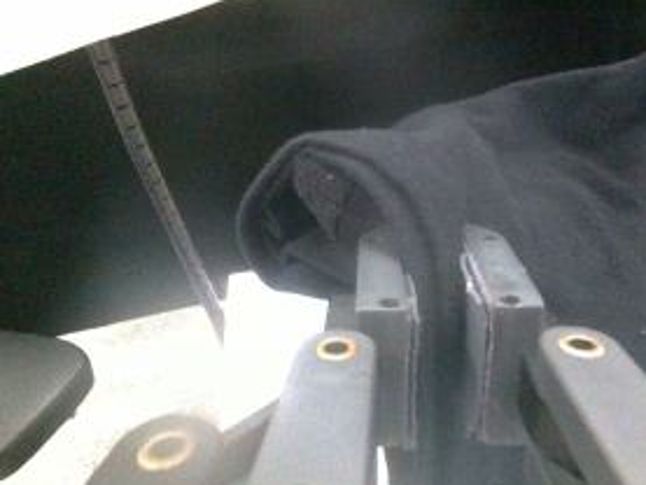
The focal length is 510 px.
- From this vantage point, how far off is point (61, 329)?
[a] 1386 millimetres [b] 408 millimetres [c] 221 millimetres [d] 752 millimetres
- a
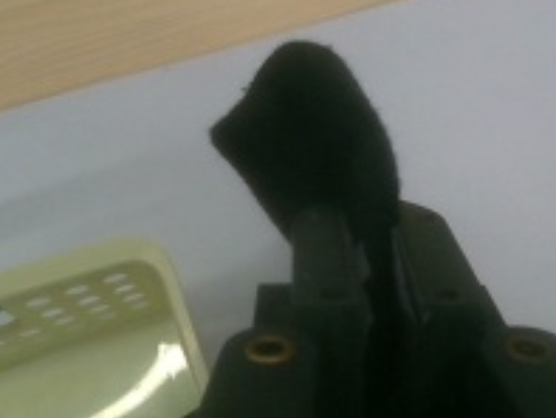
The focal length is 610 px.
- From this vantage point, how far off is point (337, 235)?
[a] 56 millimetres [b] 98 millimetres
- b
